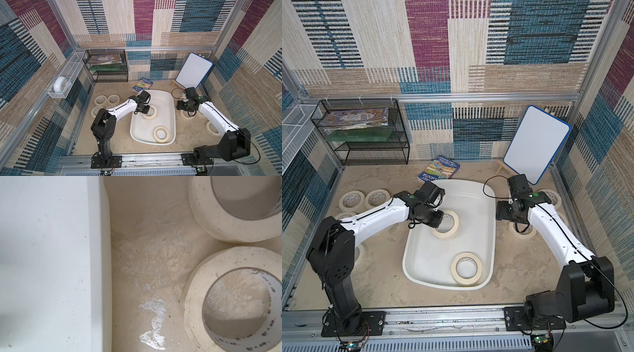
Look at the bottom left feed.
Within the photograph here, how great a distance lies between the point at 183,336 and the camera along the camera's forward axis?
0.22 metres

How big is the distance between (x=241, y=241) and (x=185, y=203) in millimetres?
76

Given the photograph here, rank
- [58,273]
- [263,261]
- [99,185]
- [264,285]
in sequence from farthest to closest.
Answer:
[58,273]
[264,285]
[263,261]
[99,185]

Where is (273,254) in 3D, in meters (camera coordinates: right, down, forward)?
(0.122, -0.008, 0.167)

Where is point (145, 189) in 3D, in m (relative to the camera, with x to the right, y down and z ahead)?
(0.006, -0.081, 0.224)

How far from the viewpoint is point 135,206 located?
0.23m

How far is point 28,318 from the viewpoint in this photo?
0.821 feet

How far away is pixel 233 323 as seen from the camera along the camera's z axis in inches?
8.16

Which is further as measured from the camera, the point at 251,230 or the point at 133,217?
the point at 133,217

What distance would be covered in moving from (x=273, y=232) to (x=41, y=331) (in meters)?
0.29

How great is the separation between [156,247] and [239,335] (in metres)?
0.14

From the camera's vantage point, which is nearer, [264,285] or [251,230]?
[251,230]

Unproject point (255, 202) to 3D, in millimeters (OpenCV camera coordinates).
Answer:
(125, -62, 202)

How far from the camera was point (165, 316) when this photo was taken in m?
0.22

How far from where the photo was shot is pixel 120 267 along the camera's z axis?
23.0 cm

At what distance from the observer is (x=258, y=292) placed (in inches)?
7.98

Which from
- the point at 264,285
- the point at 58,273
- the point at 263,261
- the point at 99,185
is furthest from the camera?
the point at 58,273

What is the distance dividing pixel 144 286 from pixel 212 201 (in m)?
0.11

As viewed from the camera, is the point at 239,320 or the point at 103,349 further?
the point at 239,320

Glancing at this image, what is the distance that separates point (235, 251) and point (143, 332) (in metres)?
0.14

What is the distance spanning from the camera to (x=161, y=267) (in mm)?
221

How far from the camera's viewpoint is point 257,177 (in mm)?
202

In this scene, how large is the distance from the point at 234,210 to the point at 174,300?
116 mm
